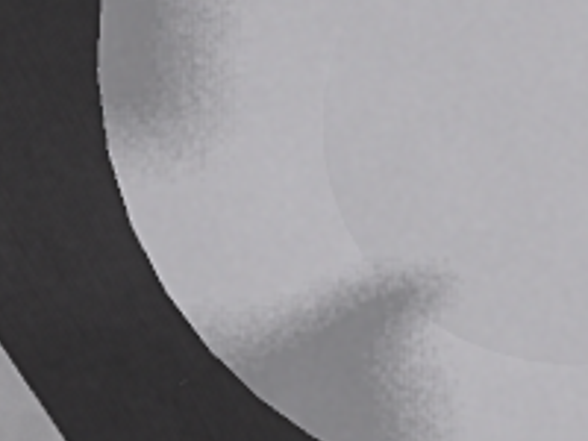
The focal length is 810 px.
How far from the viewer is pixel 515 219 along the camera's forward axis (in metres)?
0.218

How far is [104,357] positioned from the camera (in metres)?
0.281

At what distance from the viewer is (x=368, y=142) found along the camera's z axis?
218mm

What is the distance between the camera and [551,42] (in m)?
0.193

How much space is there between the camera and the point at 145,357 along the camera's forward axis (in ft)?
0.911
